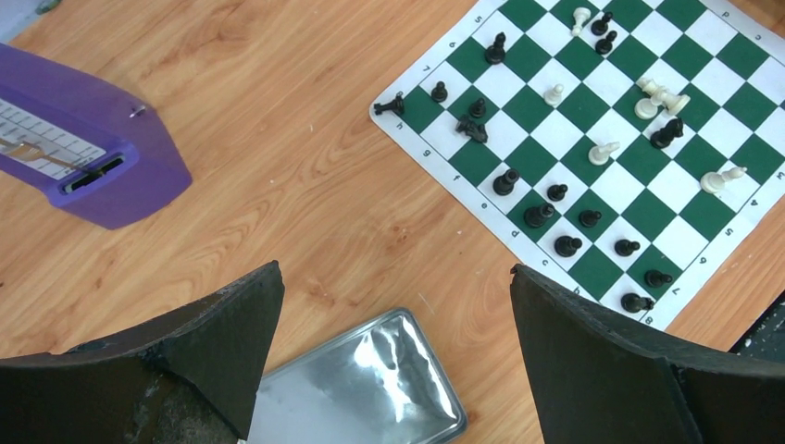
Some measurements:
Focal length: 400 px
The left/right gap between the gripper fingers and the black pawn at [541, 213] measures 11.9 cm right.
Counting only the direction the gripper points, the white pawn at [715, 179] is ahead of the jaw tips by 17.8 cm.
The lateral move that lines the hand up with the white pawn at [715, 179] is 28.6 cm right.
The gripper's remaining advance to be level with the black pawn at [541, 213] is 13.8 cm.
